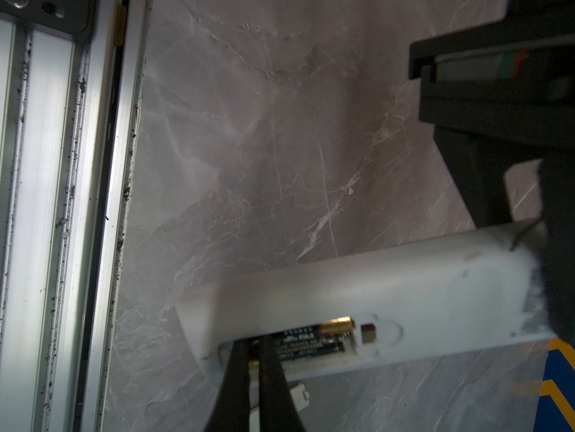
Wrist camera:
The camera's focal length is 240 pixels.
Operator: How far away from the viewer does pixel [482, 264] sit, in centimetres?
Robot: 8.9 centimetres
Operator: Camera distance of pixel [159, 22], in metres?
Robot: 0.159 metres
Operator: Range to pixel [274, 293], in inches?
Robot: 3.5 inches
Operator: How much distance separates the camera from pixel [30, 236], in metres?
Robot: 0.139 metres
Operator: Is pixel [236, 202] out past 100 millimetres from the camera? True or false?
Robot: true
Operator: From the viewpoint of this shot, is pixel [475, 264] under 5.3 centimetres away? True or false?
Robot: false
